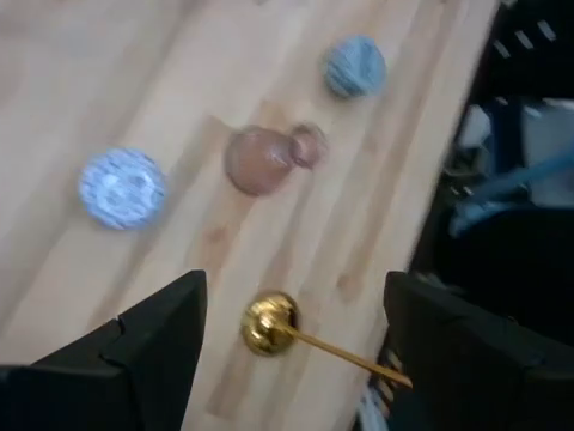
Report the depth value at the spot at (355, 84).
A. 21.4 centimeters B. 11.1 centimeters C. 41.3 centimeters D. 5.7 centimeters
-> C. 41.3 centimeters
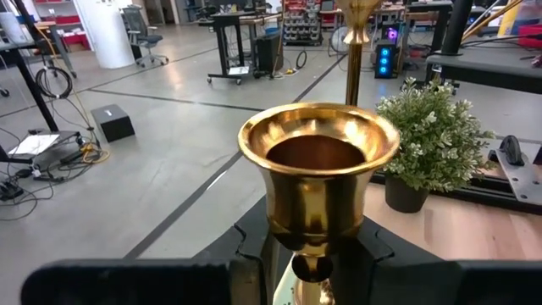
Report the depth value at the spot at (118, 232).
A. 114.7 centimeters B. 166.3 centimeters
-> B. 166.3 centimeters
